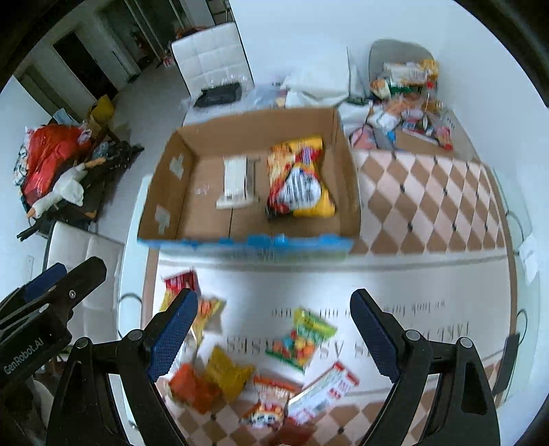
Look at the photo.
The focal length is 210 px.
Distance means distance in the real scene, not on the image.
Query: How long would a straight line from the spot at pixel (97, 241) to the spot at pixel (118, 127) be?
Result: 244.5 centimetres
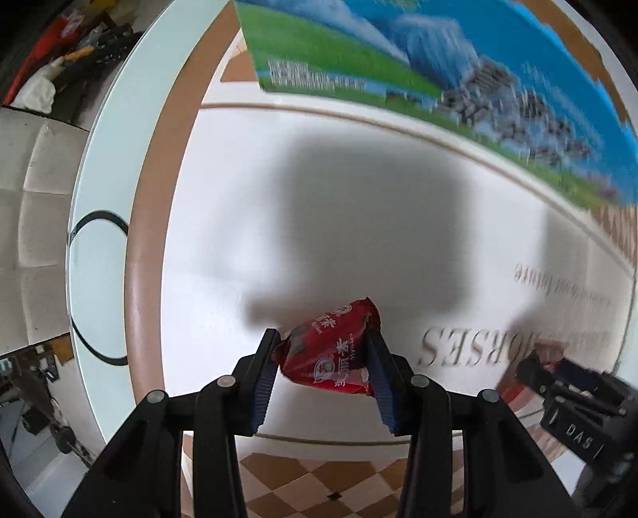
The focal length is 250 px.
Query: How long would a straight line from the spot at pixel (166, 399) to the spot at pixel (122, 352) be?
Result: 13.3 centimetres
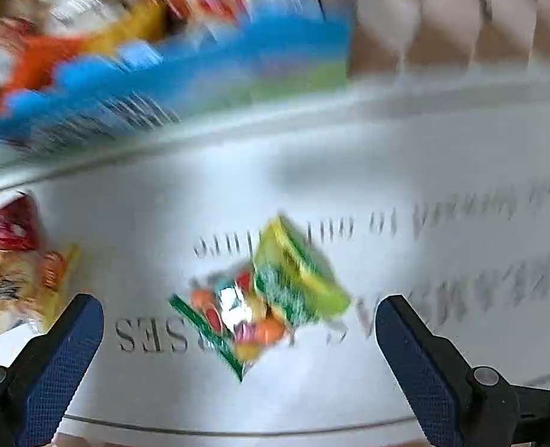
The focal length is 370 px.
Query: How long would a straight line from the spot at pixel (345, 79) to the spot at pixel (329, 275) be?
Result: 13.2 centimetres
